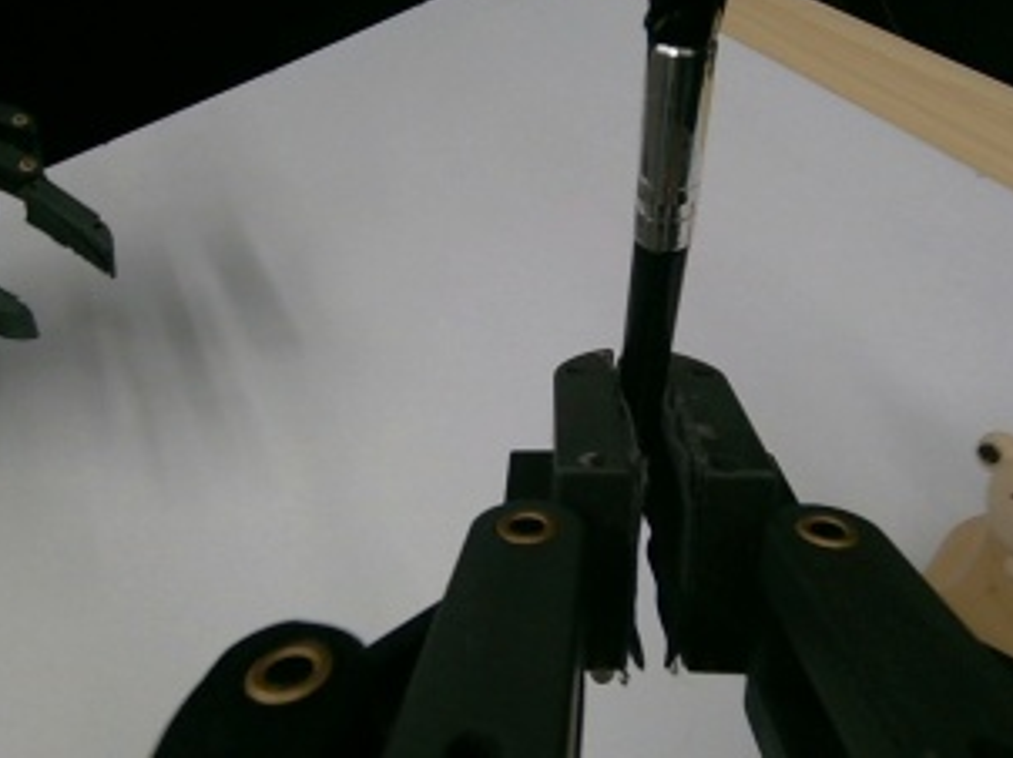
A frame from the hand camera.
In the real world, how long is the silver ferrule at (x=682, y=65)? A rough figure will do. 2 centimetres.
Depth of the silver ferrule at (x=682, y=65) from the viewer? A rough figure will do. 7 centimetres.
